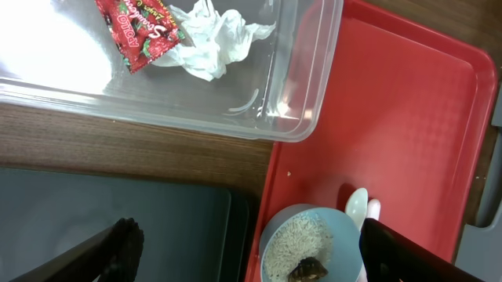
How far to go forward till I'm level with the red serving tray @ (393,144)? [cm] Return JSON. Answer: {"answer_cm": 22.2}
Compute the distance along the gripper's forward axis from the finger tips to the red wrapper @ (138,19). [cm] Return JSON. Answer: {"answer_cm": 16.5}
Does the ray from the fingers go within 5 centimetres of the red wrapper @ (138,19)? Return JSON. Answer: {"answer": false}
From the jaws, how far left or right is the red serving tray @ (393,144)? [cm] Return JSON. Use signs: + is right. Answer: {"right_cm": 18.4}
